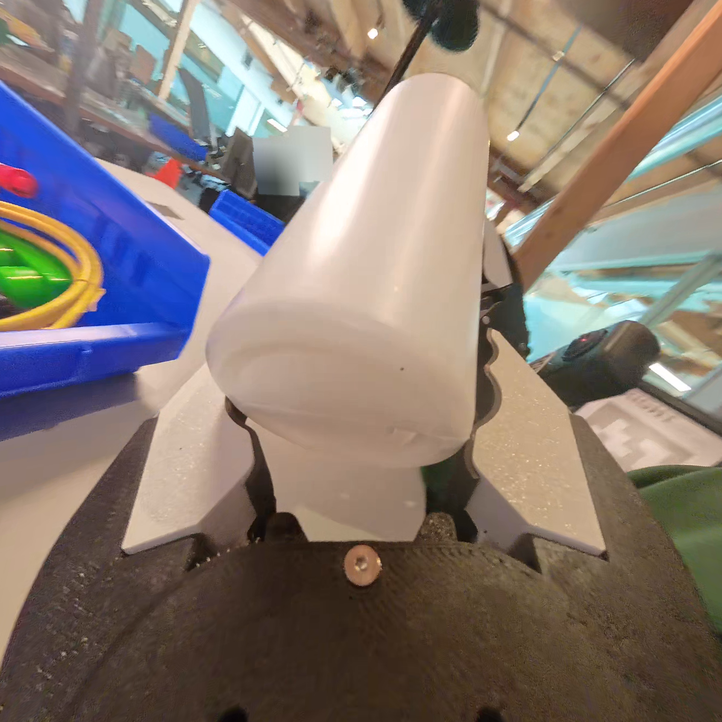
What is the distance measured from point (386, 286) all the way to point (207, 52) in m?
6.791

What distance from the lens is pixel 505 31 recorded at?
2.833 m

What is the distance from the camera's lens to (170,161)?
3343 millimetres

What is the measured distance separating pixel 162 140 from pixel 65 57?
504mm

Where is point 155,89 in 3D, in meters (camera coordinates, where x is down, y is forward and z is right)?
(-4.020, 4.482, -3.035)

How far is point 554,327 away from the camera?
3.987 meters

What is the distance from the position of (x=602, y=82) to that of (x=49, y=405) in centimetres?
462.8

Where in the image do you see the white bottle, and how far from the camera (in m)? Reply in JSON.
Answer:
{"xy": [351, 293], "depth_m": 0.063}

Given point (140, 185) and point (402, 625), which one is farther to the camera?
point (140, 185)

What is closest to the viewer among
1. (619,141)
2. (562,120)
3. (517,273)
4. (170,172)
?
(517,273)

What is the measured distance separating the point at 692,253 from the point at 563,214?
76.47 inches

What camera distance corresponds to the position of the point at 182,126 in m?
3.705

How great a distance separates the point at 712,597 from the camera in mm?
206

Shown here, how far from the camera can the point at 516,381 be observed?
0.096 m

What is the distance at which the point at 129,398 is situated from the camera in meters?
0.205

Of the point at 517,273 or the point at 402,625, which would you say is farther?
the point at 517,273

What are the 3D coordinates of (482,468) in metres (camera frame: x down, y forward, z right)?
(0.025, 0.070, 0.028)

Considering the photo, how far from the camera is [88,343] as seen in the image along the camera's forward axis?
155mm
